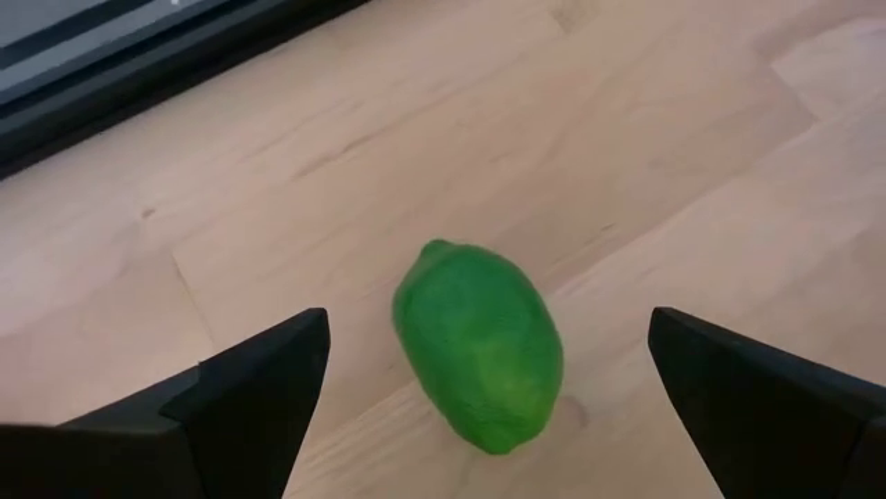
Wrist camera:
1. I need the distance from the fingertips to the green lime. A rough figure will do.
1 cm
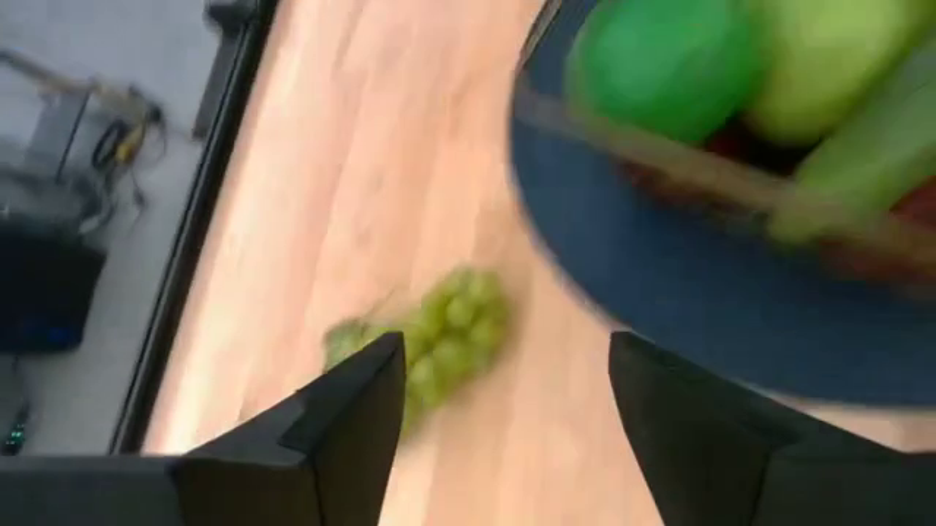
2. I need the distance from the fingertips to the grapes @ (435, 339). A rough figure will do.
18 cm
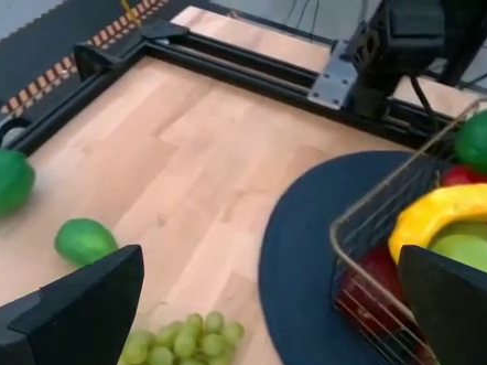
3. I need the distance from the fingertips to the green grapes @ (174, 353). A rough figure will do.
22 cm
